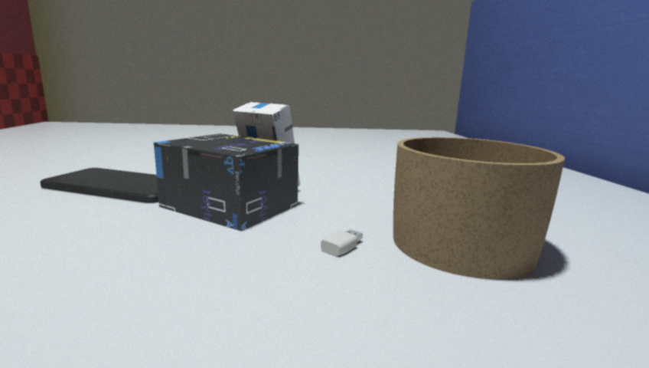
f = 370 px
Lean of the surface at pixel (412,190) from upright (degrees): 1°
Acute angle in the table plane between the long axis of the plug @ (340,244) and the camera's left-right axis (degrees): 52°
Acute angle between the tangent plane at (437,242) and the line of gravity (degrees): 4°
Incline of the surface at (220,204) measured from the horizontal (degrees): 90°
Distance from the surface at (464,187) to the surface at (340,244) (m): 0.09 m
